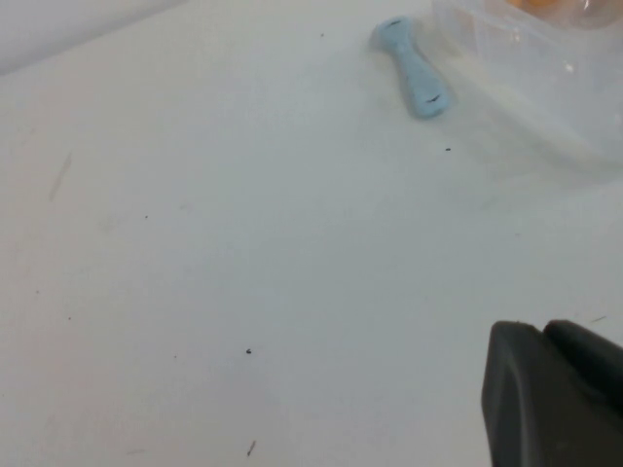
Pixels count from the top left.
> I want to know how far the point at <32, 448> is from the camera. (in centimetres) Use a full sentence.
The point at <32, 448> is at a depth of 27.3 centimeters.
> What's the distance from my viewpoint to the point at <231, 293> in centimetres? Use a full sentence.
The distance between the lens and the point at <231, 293> is 30.1 centimeters.
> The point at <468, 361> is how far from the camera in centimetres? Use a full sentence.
In this image, the depth of the point at <468, 361> is roughly 22.9 centimeters.
